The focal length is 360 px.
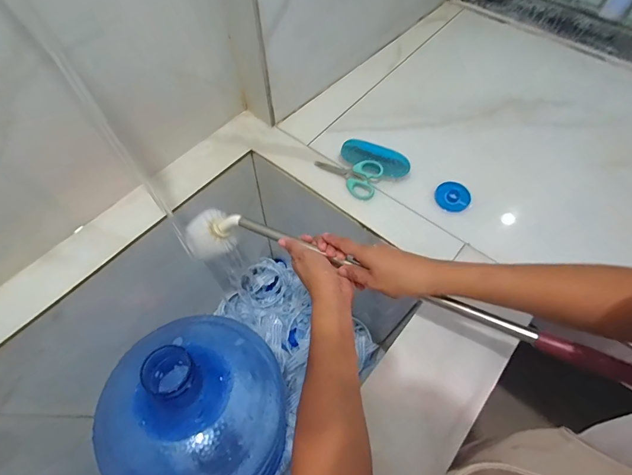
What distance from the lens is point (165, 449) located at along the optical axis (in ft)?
1.378

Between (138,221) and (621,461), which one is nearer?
(621,461)

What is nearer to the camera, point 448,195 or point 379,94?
point 448,195

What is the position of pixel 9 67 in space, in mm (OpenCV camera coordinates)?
(-347, -192, 403)

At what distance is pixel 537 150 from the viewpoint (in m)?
0.722

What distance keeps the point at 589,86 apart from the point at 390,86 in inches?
18.34

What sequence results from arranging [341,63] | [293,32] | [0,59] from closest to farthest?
[0,59]
[293,32]
[341,63]

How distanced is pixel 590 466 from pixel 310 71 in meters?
0.680

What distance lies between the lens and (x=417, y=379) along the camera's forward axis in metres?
0.458

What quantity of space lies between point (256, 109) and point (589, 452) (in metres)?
0.666

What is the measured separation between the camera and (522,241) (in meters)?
0.853

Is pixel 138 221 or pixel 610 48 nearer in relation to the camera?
pixel 138 221

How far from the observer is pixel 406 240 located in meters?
0.567

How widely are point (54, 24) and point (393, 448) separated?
25.52 inches

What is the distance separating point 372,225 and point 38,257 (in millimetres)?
521

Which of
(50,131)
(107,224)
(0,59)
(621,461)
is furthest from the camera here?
(107,224)

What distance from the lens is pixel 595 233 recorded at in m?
0.750

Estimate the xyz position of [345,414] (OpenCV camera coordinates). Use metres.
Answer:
(0.027, 0.163, 0.329)

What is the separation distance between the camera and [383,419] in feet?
1.478

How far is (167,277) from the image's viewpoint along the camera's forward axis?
0.806m

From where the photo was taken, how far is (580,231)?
2.510ft

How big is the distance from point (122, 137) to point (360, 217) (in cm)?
38.8

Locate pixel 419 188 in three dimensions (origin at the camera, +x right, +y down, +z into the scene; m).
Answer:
(0.181, -0.086, 0.628)
